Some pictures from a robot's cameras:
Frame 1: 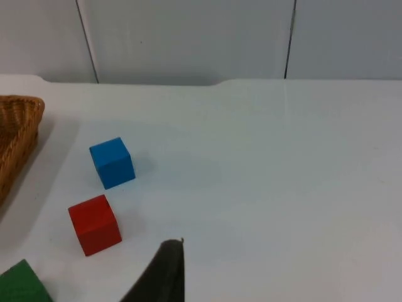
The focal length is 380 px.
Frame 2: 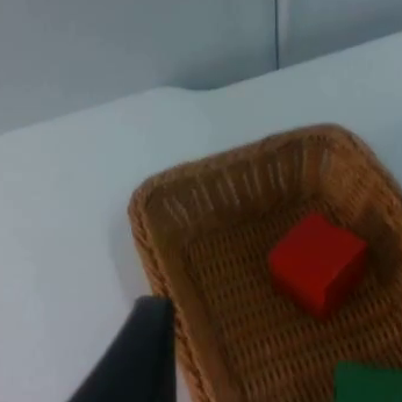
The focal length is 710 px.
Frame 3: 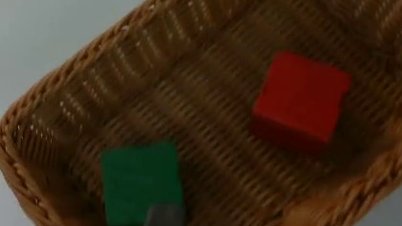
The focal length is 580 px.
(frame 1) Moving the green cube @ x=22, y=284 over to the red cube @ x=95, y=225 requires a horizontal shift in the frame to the right.
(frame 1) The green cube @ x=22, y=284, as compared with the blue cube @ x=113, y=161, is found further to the left in the image.
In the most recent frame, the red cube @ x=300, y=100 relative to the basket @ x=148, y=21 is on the right.
